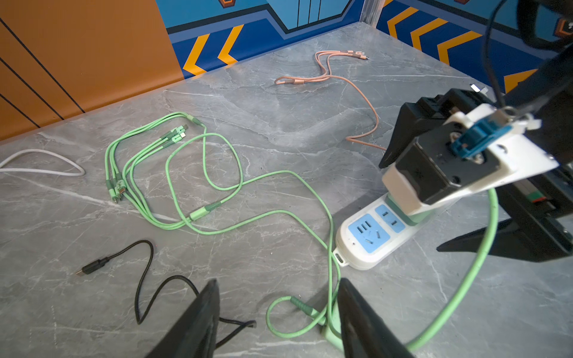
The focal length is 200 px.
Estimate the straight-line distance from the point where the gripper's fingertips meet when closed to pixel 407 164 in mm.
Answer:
97

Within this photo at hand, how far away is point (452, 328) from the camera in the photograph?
206 mm

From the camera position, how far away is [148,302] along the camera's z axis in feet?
0.698

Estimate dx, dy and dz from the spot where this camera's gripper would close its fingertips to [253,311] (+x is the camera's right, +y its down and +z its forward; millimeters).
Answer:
(-29, 83, 116)

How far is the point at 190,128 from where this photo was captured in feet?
1.147

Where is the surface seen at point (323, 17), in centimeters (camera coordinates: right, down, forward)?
(12.3, -41.8, 56.9)

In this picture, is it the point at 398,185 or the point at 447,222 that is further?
the point at 447,222

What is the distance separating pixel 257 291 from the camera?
0.220 meters

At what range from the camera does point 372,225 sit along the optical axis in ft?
0.753

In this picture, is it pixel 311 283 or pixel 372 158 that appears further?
pixel 372 158

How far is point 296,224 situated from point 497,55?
1.976 feet

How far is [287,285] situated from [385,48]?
57.7 cm

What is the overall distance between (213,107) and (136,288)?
28.7cm

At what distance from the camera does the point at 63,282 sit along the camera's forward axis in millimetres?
221

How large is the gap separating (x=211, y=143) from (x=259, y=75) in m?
0.202

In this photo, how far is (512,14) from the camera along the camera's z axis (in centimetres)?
41.6

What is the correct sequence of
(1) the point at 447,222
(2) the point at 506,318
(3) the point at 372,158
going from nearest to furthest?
(2) the point at 506,318 → (1) the point at 447,222 → (3) the point at 372,158

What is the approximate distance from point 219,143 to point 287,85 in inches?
7.73

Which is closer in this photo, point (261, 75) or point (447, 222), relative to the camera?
point (447, 222)

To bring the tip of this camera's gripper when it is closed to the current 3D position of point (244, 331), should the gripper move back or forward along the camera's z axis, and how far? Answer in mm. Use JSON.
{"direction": "forward", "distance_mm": 106}

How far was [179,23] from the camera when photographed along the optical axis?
39.1 cm

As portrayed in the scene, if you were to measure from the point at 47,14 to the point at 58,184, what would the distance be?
0.778 feet

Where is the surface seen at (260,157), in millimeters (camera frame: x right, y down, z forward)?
(-33, -26, 320)

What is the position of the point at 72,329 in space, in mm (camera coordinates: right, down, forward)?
(-206, 144, 199)

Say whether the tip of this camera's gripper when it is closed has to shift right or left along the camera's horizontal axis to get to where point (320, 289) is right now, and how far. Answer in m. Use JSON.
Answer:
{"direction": "right", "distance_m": 0.045}

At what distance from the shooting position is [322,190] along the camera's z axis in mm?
290

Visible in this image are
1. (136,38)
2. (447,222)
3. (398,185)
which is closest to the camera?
(398,185)
